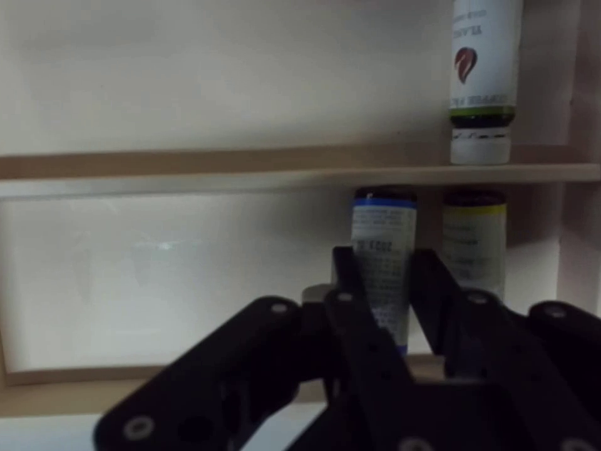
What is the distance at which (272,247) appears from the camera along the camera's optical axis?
196mm

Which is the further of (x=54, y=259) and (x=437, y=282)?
(x=54, y=259)

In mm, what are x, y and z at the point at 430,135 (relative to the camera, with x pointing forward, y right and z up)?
(191, 54, 37)

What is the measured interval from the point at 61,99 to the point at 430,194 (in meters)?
0.152

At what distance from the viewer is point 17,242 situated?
0.189m

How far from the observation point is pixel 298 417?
0.677ft

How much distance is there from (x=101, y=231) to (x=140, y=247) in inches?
0.66

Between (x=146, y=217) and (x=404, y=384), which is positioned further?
(x=146, y=217)

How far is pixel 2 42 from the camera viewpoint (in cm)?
17.4

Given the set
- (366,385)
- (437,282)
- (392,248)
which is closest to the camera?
(366,385)

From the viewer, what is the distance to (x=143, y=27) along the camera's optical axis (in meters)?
0.177

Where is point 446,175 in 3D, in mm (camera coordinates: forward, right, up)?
(175, 56, 19)

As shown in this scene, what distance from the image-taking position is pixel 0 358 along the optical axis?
197 mm

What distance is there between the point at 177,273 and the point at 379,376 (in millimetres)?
127

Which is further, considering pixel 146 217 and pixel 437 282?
pixel 146 217

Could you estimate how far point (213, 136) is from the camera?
0.186m

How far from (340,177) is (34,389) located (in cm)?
15.9

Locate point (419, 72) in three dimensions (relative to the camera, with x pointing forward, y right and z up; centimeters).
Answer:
(18.6, 4.8, 6.2)

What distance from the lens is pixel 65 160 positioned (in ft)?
0.603

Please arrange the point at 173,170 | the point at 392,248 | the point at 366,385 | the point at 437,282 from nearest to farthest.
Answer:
1. the point at 366,385
2. the point at 437,282
3. the point at 392,248
4. the point at 173,170

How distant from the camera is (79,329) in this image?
0.198 meters

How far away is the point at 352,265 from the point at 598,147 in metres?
0.113

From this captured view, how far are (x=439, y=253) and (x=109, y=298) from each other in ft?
0.464
